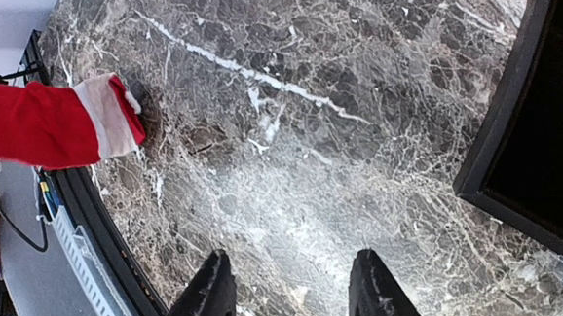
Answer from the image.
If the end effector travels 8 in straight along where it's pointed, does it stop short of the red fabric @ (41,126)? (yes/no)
no
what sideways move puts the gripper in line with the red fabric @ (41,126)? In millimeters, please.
left 176
